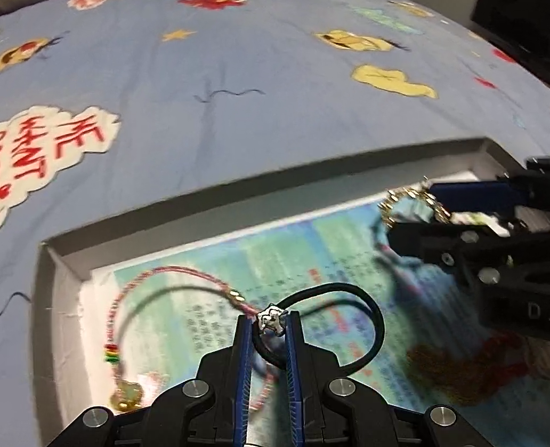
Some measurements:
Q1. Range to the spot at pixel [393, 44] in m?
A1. 0.434 metres

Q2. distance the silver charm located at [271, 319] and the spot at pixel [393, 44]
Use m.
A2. 0.481 metres

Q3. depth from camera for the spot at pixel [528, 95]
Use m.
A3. 0.439 metres

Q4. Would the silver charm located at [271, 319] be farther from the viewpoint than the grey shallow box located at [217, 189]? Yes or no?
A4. no

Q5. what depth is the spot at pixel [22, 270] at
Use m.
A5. 0.135 metres

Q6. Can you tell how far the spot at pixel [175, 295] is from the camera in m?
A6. 0.142 metres

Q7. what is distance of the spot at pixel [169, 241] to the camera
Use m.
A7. 0.151 metres

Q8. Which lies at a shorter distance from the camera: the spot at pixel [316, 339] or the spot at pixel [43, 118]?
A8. the spot at pixel [316, 339]

